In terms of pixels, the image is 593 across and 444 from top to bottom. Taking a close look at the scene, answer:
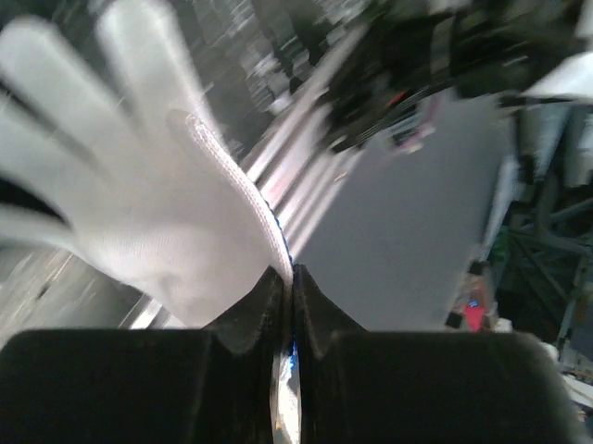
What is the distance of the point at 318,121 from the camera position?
0.991ft

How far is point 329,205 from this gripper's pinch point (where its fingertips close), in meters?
0.189

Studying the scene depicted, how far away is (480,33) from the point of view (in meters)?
0.252

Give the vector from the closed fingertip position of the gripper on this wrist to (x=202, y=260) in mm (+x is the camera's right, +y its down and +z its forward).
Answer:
(-43, -1, 34)

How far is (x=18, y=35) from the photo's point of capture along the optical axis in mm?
149

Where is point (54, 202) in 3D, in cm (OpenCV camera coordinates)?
(-11.2, -1.1, 17.2)

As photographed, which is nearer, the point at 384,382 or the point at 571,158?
the point at 384,382

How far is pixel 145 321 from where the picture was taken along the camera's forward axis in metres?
0.222

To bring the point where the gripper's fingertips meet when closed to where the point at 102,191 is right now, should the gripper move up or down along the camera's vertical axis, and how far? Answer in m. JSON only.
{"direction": "up", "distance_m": 0.035}

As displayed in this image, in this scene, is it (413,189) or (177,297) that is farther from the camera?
(413,189)

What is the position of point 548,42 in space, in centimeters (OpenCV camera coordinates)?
(16.8, -11.9, 23.3)

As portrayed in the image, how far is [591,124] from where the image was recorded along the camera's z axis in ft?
3.326

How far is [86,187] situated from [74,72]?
5.3 centimetres

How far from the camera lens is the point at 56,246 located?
0.583 ft

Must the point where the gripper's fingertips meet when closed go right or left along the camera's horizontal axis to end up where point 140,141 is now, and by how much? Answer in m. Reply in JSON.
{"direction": "left", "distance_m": 0.072}

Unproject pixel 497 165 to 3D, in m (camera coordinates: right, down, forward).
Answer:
(0.387, -0.112, 0.671)

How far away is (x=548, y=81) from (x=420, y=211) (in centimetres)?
22.9

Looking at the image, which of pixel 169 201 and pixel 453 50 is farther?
pixel 453 50

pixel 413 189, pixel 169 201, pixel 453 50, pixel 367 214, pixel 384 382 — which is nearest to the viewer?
pixel 384 382

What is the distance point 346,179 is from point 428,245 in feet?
0.768

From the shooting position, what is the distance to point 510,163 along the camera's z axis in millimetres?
730

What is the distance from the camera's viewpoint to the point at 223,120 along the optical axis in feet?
0.774

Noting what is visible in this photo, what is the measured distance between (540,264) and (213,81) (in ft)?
11.708

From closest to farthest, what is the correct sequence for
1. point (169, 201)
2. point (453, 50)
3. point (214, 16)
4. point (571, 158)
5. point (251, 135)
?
point (169, 201)
point (214, 16)
point (251, 135)
point (453, 50)
point (571, 158)

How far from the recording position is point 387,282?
0.441 metres

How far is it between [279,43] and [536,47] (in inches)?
6.80

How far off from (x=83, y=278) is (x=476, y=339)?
7.99 inches
